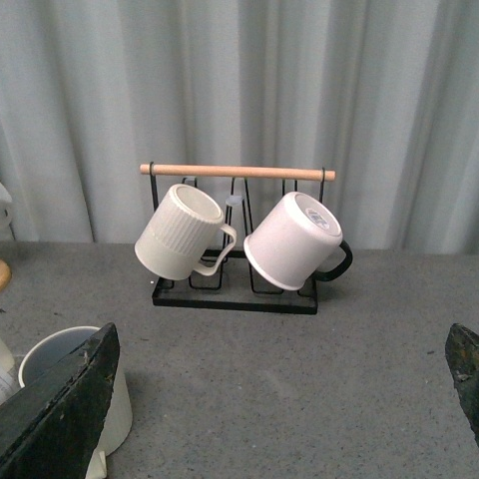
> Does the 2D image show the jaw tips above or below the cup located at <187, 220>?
below
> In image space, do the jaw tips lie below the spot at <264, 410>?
no
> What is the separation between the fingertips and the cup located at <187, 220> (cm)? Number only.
36.7
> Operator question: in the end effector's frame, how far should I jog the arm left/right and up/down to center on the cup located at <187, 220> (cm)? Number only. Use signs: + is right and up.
[-7.2, -13.5]
